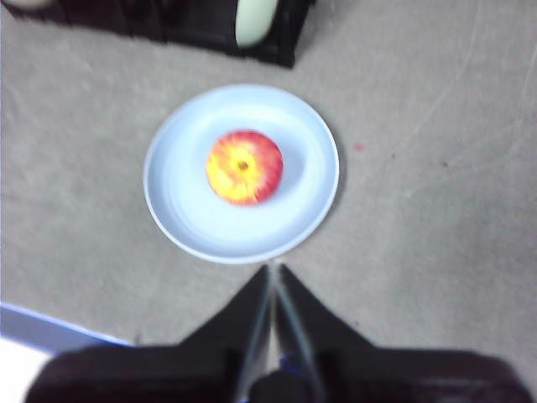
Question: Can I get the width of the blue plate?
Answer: About 7.8 in, judging by the image.

